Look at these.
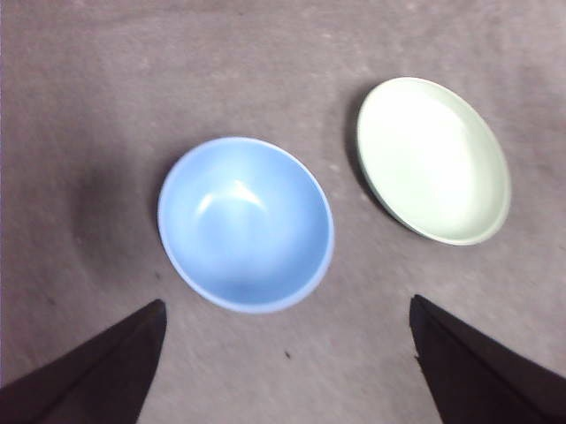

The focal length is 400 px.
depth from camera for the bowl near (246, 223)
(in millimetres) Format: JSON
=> {"answer_mm": 351}
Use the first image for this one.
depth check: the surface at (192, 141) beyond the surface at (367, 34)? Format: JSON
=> {"answer": false}
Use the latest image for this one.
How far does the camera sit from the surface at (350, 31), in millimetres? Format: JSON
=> {"answer_mm": 498}
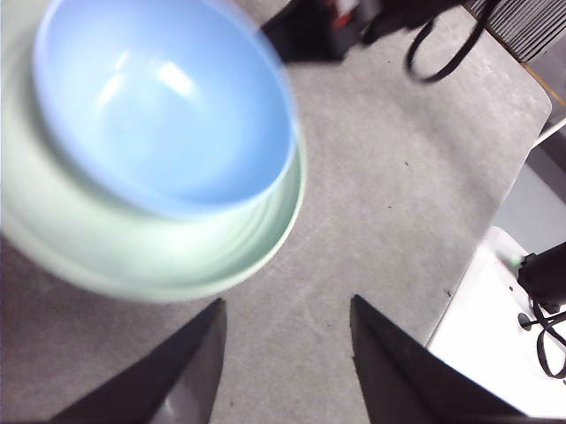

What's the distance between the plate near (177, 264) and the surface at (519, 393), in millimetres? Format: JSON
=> {"answer_mm": 363}
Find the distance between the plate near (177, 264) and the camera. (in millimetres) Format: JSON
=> {"answer_mm": 229}
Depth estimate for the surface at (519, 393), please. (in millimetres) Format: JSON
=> {"answer_mm": 393}
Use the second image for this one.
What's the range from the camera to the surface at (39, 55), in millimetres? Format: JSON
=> {"answer_mm": 194}
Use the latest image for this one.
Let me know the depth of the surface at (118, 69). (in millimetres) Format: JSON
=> {"answer_mm": 242}
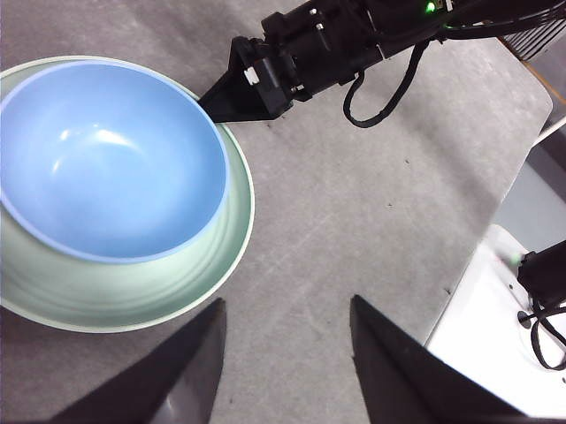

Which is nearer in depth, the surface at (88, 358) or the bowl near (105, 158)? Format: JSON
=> {"answer": "surface at (88, 358)"}
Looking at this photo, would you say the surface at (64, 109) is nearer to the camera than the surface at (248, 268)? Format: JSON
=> {"answer": true}
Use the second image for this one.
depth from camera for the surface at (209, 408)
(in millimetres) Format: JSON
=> {"answer_mm": 102}
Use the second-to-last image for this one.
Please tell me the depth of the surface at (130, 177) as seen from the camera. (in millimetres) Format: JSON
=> {"answer_mm": 222}
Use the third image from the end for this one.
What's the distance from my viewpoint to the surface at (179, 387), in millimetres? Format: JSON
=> {"answer_mm": 299}
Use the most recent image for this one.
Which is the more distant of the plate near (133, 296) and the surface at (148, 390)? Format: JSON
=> {"answer": "plate near (133, 296)"}
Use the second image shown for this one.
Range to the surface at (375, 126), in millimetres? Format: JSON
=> {"answer_mm": 497}
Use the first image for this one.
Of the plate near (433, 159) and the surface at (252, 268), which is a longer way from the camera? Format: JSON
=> {"answer": "plate near (433, 159)"}
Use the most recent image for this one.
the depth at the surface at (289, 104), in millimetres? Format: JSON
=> {"answer_mm": 320}
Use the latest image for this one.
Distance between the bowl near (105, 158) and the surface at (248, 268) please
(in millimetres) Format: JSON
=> {"answer_mm": 135}
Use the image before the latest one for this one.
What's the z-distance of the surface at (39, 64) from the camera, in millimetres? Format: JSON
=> {"answer_mm": 195}
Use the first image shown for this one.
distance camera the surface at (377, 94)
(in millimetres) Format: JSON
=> {"answer_mm": 442}
